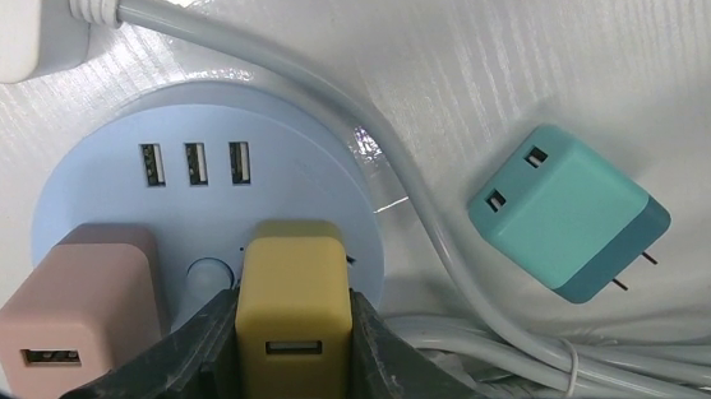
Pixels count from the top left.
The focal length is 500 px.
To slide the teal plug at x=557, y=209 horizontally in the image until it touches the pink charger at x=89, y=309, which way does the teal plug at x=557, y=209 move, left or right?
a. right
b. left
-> b
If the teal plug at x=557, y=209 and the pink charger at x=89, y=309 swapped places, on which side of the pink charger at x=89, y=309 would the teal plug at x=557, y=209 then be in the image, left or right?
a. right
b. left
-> b
